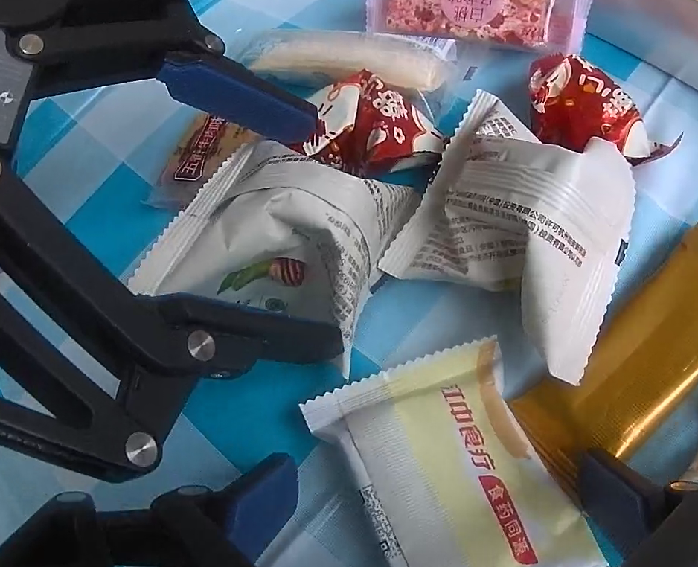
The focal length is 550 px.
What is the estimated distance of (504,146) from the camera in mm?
155

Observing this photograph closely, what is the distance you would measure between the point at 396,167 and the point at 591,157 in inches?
2.94

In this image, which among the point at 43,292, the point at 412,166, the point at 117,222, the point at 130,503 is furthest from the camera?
the point at 117,222

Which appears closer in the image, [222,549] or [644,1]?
[222,549]

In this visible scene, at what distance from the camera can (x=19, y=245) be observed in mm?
100

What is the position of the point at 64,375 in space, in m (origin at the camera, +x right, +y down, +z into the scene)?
(-0.055, 0.016, 0.094)

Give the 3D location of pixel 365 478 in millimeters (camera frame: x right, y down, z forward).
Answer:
(4, 52, 144)

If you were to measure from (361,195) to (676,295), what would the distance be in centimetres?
10.4

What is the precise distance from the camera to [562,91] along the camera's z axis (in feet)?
0.610

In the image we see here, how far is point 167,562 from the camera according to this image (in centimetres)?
8.1

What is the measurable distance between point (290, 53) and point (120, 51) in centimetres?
10.1

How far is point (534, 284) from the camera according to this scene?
14.0 cm

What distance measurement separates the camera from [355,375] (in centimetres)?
17.7

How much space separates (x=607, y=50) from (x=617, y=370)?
16.3 cm

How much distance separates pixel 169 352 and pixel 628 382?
0.407ft

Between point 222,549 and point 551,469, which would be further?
point 551,469

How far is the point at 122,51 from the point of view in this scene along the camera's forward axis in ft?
0.445

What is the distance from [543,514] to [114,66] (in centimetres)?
17.3

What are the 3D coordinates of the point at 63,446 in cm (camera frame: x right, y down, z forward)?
(-5.3, 2.8, 8.8)

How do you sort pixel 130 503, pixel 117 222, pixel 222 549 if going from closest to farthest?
pixel 222 549, pixel 130 503, pixel 117 222

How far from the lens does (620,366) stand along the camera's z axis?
0.148 m

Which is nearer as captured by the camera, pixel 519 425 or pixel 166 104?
pixel 519 425

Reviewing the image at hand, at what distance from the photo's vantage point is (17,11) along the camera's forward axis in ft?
0.380
